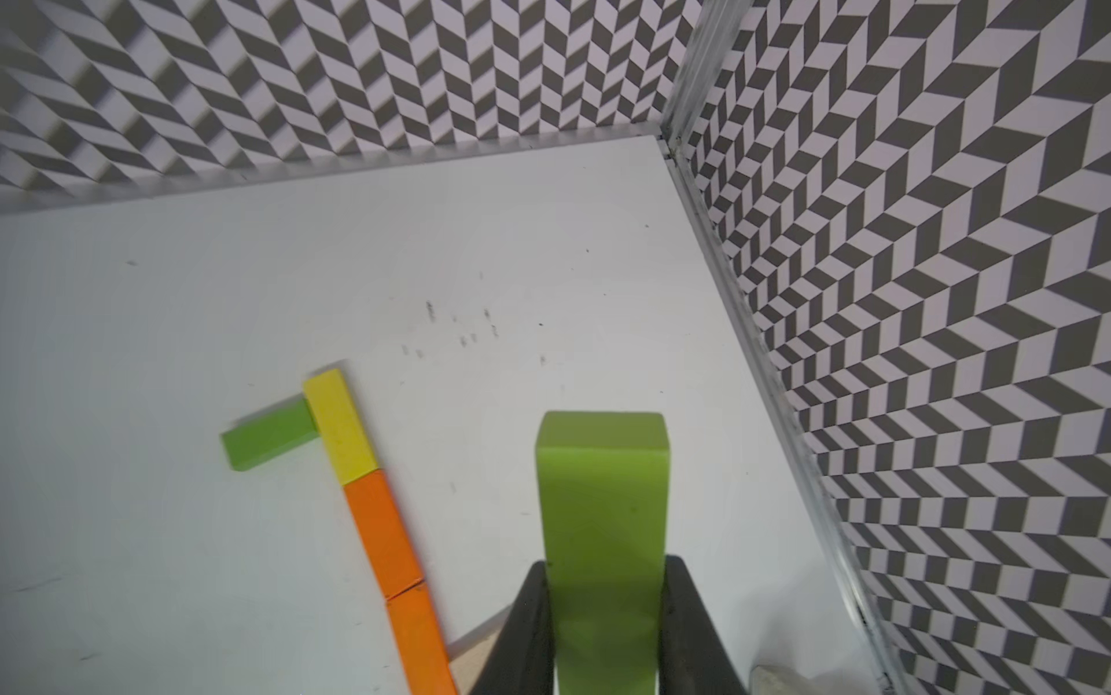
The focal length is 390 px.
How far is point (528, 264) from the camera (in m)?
0.419
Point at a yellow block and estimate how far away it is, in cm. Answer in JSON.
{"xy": [341, 424], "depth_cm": 32.4}
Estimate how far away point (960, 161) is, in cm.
26.6
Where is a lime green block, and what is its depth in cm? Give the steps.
Pixel: (604, 492)
Edge pixels: (545, 553), (665, 553)
Apparent size = 665 - 545 = 120 px
Real size ≈ 2.4 cm
Distance = focal length · real size / apparent size = 390 · 2.4 / 120 = 7.8 cm
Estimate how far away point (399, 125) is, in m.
0.399
